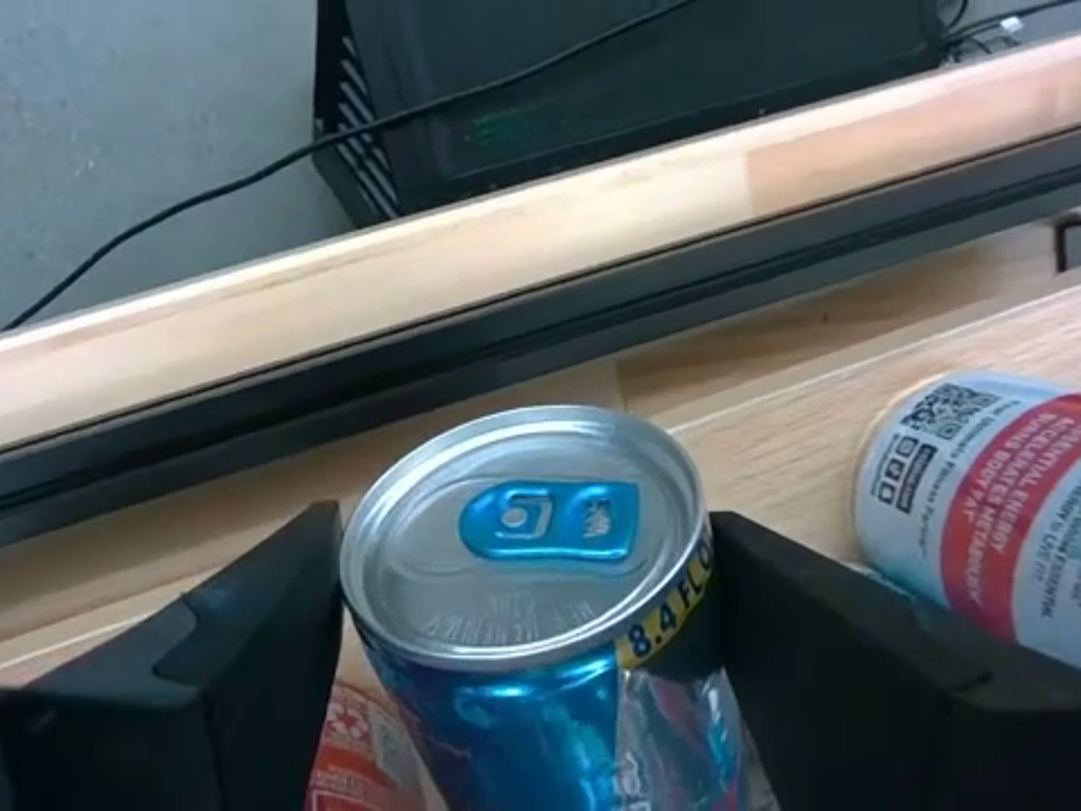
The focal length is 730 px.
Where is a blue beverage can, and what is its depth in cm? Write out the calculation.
Location: (525, 564)
Edge pixels: (368, 649), (702, 597)
Size in pixels = sqrt((702 - 368)**2 + (649 - 597)**2) = 338 px
Real size ~ 4.2 cm
Depth = focal length * real size / size in pixels = 730 * 4.2 / 338 = 9.1 cm
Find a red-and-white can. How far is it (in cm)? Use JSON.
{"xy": [1016, 474], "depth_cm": 13.7}
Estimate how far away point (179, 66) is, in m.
0.882
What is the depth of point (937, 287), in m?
0.206
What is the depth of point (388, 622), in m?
0.091
